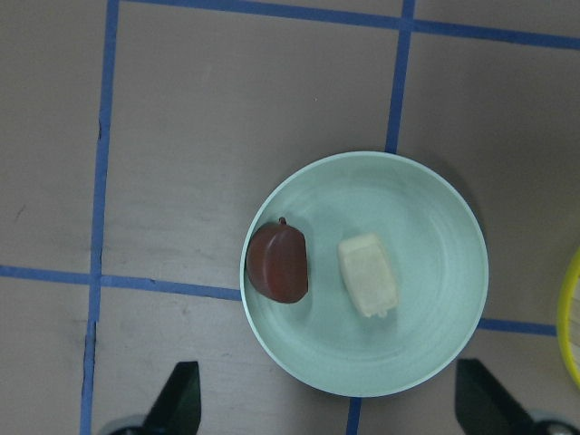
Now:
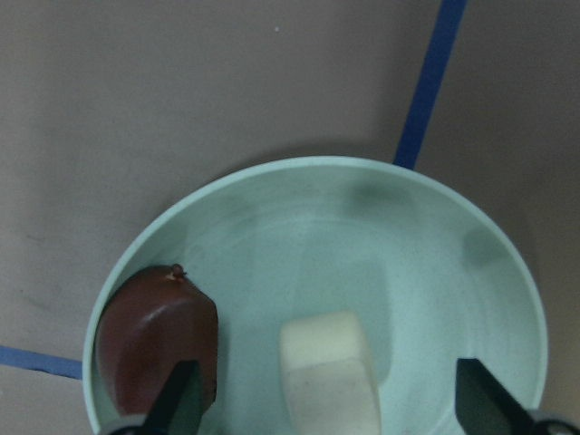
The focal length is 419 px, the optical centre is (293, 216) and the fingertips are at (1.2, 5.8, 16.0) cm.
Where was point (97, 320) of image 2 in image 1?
[245, 251]
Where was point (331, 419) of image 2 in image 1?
[369, 283]
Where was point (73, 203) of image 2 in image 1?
[224, 198]
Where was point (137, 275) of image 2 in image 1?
[261, 227]
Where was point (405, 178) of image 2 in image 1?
[388, 158]
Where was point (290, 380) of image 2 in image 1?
[345, 260]
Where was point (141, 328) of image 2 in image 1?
[271, 244]
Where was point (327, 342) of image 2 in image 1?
[360, 240]
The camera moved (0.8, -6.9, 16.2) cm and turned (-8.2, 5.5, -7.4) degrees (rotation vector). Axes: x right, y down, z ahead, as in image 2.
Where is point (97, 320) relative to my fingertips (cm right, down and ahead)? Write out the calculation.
Same point in image 1: (245, 251)
Lens distortion: small
Corrected for the turn = (245, 251) rotated by (8.2, -5.5, 7.4) degrees = (203, 182)
Shift in y = 182 - 320 = -138 px
Pixels from centre = 182 - 216 = -34 px
Depth = (focal length * move down - pixels from centre * move ahead) / shift = (419 * (-6.9) - (-34) * 16.2) / (-138) = (-2891.1 - (-550.8)) / (-138) = -2340.3 / (-138) = 17.0 cm
Right of the camera = (x - centre x) * depth / focal length = (97 - 293) * 17.0 / 419 = -8.0 cm
Down from the camera = (y - centre y) * depth / focal length = (320 - 216) * 17.0 / 419 = 4.2 cm
From the fingertips = (right, down, depth) - fingertips = (-8.0, 4.2, 17.0) - (1.2, 5.8, 16.0) = (-9.2, -1.6, 1.0) cm
Is that point where the fingertips would close? no
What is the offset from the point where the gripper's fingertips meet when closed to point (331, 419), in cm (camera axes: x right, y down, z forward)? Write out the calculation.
Same point in image 1: (369, 283)
Lens distortion: small
Corrected for the turn = (369, 283) rotated by (8.2, -5.5, 7.4) degrees = (322, 229)
Shift in y = 229 - 419 = -190 px
Pixels from centre = 229 - 216 = 13 px
Depth = (focal length * move down - pixels from centre * move ahead) / shift = (419 * (-6.9) - 13 * 16.2) / (-190) = (-2891.1 - 210.6) / (-190) = -3101.7 / (-190) = 16.3 cm
Right of the camera = (x - centre x) * depth / focal length = (331 - 293) * 16.3 / 419 = 1.5 cm
Down from the camera = (y - centre y) * depth / focal length = (419 - 216) * 16.3 / 419 = 7.9 cm
From the fingertips = (right, down, depth) - fingertips = (1.5, 7.9, 16.3) - (1.2, 5.8, 16.0) = (0.3, 2.1, 0.3) cm
Is that point where the fingertips would close? no
